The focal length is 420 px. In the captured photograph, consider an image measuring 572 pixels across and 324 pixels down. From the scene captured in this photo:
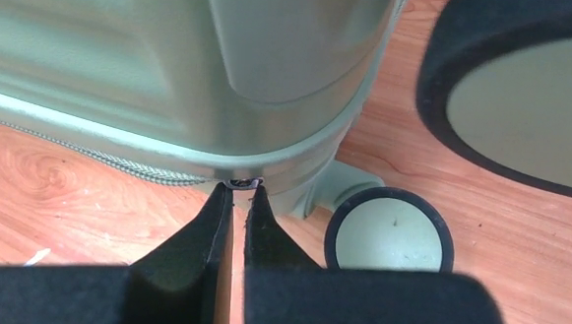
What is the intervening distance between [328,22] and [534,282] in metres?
0.202

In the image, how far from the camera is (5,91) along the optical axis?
0.112 m

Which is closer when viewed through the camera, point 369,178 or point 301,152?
point 301,152

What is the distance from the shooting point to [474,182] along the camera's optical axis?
242mm

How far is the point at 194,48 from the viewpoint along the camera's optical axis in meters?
0.077

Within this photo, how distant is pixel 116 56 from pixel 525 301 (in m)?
0.223

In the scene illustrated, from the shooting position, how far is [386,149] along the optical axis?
256 millimetres

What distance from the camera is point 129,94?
9.6 cm

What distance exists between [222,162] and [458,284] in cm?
8.2

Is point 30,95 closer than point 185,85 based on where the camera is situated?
No

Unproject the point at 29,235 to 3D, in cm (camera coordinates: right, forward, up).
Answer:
(-16.8, 26.7, -4.8)

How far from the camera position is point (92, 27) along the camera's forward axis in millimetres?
80

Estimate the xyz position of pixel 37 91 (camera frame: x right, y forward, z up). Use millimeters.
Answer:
(-66, 107, 19)

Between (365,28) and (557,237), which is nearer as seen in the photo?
(365,28)

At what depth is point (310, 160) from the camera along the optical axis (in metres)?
0.130

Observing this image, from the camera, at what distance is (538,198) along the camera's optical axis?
23.5 cm

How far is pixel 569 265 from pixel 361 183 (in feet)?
0.356
